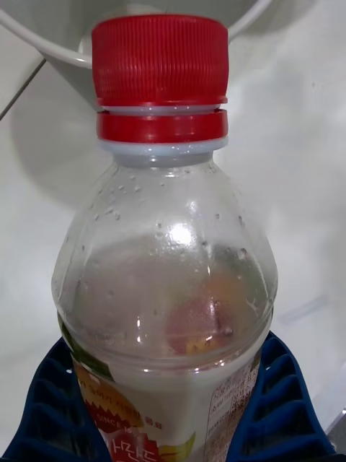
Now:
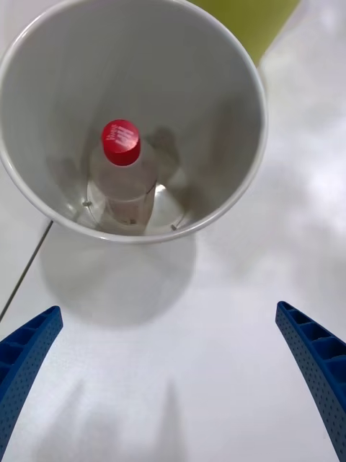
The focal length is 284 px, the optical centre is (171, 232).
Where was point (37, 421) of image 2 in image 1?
out of view
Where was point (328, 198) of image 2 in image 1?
out of view
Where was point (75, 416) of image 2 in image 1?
[30, 284]
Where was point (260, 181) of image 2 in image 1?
[284, 93]
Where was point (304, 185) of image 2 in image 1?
[333, 112]
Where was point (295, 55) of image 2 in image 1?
out of view
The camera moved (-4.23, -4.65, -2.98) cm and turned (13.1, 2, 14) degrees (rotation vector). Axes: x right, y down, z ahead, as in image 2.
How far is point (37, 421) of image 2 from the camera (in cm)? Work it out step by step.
Match in image 1: out of view, so can't triangulate
Depth by eye ≈ 36.9 cm
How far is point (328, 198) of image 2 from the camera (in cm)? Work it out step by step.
Match in image 1: out of view, so can't triangulate
Depth by eye ≈ 47.1 cm
